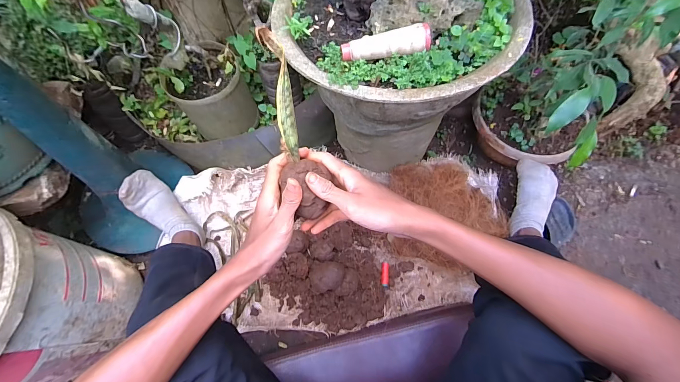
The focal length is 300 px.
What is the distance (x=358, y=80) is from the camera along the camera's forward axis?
1.322 feet

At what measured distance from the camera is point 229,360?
0.369m

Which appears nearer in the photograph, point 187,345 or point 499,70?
point 187,345

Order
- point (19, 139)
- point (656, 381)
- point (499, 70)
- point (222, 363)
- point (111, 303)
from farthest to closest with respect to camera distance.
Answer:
point (111, 303) > point (19, 139) > point (499, 70) > point (222, 363) > point (656, 381)

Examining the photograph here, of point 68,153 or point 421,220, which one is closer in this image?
point 421,220

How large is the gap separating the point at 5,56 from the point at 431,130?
2.374 ft

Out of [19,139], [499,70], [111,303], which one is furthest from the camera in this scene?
[111,303]

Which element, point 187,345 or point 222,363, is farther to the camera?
point 222,363

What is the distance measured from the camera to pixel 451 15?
1.387 ft

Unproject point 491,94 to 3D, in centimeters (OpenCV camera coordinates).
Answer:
(36.7, -23.3, 73.3)

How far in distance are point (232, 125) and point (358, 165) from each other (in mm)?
301

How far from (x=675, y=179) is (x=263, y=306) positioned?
1.091 meters

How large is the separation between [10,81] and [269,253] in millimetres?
436

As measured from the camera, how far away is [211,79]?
2.039 ft

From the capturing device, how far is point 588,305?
0.853 feet

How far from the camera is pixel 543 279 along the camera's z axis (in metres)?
0.274

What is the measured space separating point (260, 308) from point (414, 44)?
24.54 inches

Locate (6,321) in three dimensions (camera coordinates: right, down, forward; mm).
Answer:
(-444, 174, 403)

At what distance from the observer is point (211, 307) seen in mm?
313

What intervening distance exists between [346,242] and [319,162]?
1.376 feet

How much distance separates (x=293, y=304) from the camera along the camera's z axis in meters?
0.706

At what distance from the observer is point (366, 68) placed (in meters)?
0.414

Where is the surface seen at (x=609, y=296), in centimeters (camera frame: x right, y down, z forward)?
(22.9, 9.0, 25.8)
